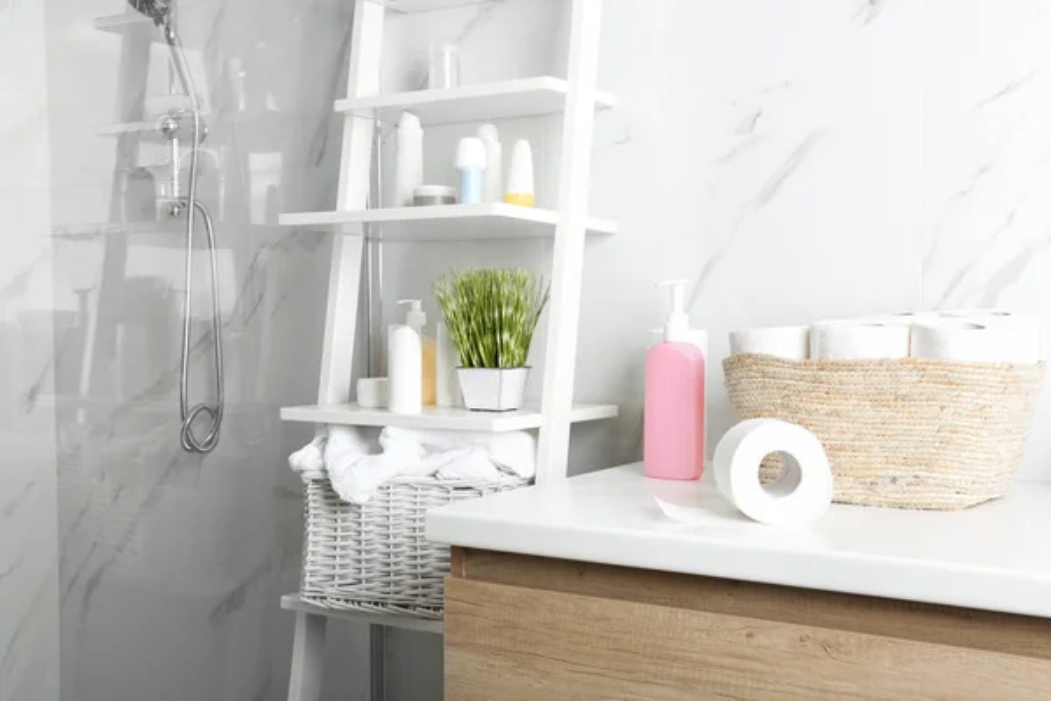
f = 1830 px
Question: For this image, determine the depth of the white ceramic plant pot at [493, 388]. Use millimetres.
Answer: 2178 mm

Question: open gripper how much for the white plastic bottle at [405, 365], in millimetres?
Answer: 42 mm

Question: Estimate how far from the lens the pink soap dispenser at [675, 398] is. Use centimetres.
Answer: 206.3 cm

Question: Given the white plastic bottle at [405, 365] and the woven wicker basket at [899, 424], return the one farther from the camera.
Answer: The white plastic bottle

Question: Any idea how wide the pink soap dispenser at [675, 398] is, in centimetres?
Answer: 6.3 cm

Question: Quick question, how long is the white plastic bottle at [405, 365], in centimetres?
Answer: 13.5 cm

